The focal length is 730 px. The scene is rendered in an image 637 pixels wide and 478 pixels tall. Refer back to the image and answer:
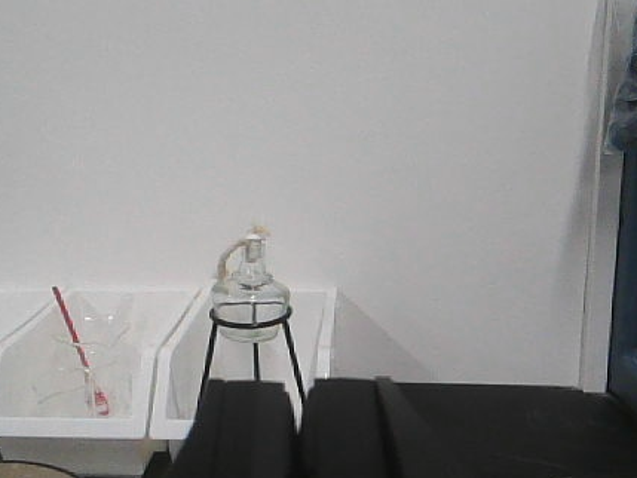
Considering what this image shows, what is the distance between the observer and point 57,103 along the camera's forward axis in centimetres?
80.6

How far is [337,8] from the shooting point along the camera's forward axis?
76.6 cm

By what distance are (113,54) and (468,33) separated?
377 millimetres

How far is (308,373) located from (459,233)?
0.762 ft

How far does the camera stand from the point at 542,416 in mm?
769

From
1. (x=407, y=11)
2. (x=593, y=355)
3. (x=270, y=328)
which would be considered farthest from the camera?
(x=593, y=355)

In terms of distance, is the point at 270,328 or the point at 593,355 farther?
the point at 593,355

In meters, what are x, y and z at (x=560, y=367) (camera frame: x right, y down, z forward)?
(0.273, 0.146, 0.837)

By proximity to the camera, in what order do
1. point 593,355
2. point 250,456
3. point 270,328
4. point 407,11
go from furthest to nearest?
point 593,355 > point 407,11 > point 270,328 > point 250,456

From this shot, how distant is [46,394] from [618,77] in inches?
25.72

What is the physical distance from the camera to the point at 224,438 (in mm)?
98

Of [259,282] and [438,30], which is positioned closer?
[259,282]

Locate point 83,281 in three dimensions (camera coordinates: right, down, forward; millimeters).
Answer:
(-275, 51, 855)

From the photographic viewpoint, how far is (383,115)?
31.00 inches

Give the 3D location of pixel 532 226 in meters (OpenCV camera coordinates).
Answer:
(0.232, -0.013, 0.803)

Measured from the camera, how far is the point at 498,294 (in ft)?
2.702

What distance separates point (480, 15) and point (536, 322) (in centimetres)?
34.0

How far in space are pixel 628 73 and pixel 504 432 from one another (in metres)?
0.364

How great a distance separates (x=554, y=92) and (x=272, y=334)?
38.5 cm

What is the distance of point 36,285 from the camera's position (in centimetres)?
86.1

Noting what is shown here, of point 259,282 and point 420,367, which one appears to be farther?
point 420,367

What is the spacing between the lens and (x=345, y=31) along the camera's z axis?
0.771 metres

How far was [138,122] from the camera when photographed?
2.642ft
